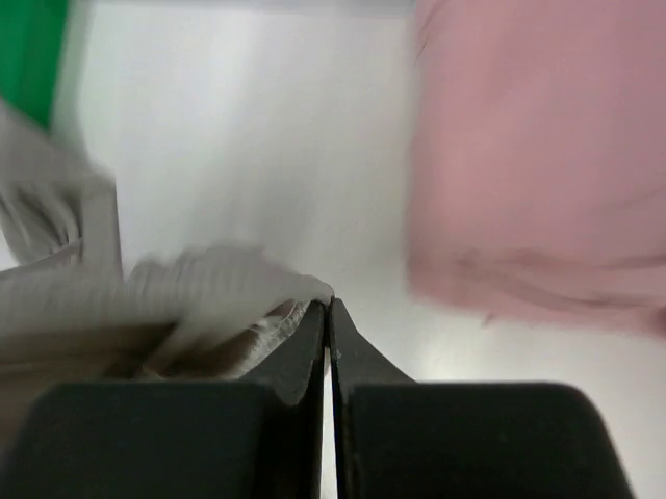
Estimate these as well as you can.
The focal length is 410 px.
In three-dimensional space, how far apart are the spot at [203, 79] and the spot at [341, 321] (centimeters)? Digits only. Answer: 40.3
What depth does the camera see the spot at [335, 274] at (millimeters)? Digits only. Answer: 395
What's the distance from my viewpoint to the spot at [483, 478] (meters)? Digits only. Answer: 0.029
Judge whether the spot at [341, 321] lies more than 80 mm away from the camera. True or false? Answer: True.
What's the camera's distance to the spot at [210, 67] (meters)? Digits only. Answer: 0.435
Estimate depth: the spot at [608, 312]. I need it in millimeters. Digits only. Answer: 242
